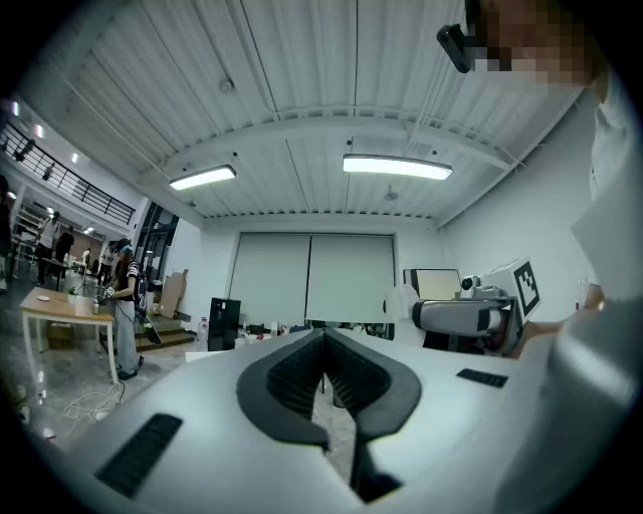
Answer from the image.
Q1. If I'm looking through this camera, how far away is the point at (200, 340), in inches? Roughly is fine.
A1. 86 in

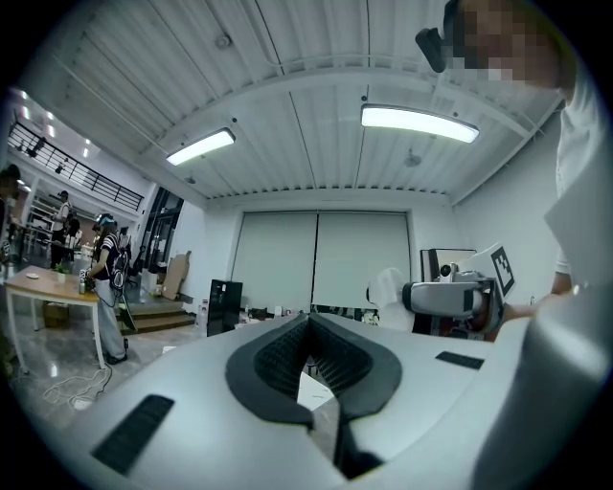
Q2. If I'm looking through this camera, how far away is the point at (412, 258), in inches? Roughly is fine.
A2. 93 in

